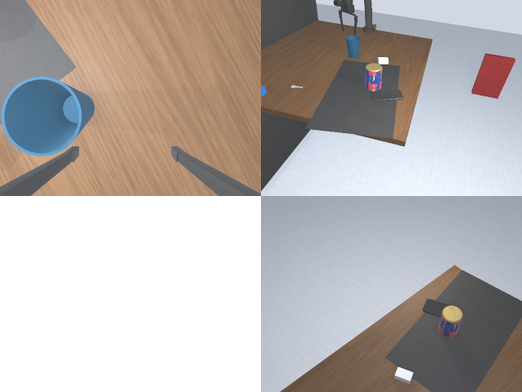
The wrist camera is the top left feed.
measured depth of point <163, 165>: 264 millimeters
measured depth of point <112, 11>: 262 millimeters
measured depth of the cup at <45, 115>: 210 millimeters
